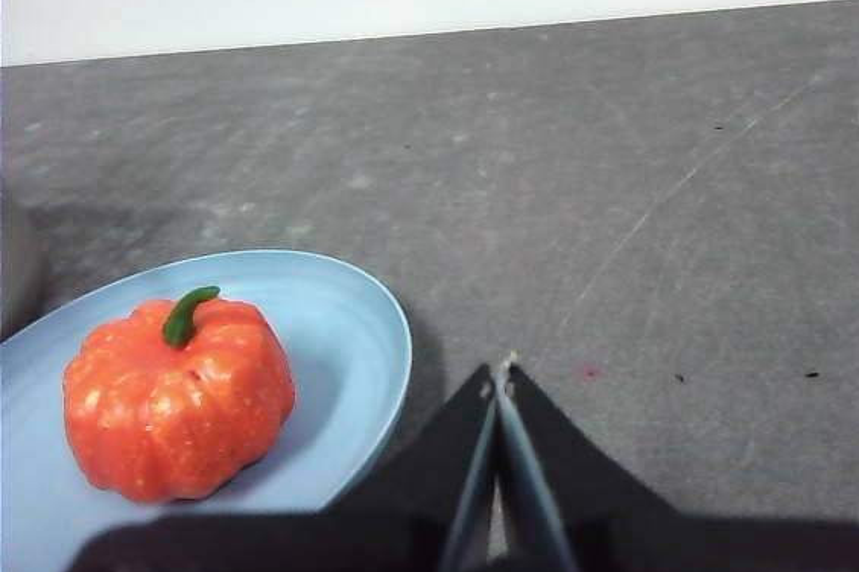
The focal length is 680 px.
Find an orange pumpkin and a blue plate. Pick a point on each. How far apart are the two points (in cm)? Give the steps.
Orange pumpkin: at (171, 409), depth: about 23.1 cm
Blue plate: at (339, 326), depth: about 33.3 cm
Offset in the image plane: about 3.7 cm
Depth offset = 33.3 - 23.1 = 10.2 cm
Total distance = sqrt(offset in the image plane^2 + depth offset^2) = sqrt(3.7^2 + 10.2^2) = 10.9 cm
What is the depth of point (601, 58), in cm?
62.8
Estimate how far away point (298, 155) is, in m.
0.518
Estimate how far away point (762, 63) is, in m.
0.575
